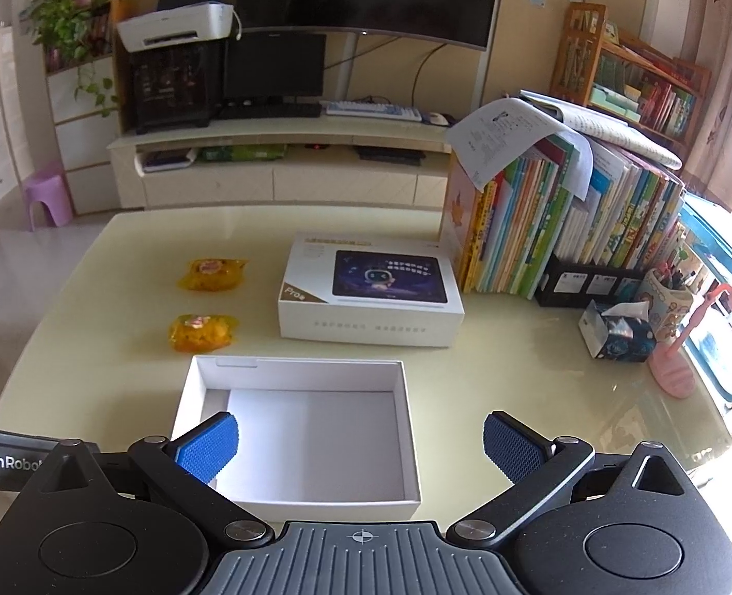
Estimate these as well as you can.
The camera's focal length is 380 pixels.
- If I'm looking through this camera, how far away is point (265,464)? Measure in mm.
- I'd say 388 millimeters.
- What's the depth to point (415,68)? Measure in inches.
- About 59.4 inches.
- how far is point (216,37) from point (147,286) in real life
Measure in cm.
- It comes to 108.7 centimeters.
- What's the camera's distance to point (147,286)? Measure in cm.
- Its depth is about 59.9 centimeters.
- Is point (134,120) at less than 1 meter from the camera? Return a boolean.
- False
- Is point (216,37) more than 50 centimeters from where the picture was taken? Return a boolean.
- True
